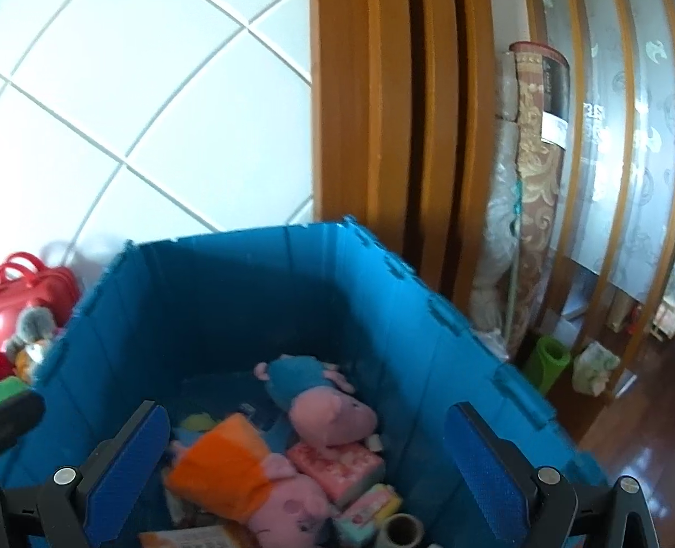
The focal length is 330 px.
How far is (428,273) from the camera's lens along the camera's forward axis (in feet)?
3.05

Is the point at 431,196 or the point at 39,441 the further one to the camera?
the point at 431,196

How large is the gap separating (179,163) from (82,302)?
48.6 centimetres

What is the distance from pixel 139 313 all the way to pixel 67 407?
266mm

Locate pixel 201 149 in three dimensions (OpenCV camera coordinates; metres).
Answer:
(-0.311, -0.299, 0.699)

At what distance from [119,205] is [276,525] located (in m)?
0.74

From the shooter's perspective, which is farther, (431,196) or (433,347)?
(431,196)

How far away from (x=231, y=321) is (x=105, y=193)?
0.45 metres

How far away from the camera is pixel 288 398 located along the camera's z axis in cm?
47.2

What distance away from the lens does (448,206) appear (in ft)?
2.82

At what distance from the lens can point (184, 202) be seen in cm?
73.1

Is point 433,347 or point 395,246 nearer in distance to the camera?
point 433,347

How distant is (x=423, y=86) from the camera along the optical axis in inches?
28.41

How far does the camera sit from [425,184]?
814mm

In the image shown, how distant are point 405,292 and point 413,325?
0.04 metres

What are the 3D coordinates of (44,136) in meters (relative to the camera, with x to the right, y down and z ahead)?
(-0.669, -0.354, 0.507)

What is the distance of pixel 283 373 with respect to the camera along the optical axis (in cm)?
49.3

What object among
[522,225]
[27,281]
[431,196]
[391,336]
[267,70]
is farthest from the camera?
[522,225]

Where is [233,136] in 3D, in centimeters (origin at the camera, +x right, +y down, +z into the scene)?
(-23.7, -33.2, 71.8)

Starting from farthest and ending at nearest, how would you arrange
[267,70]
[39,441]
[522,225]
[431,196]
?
[522,225] > [431,196] > [267,70] > [39,441]

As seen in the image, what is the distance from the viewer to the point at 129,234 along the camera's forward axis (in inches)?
27.49

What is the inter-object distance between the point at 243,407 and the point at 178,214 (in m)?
0.48

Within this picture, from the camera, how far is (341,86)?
661 mm
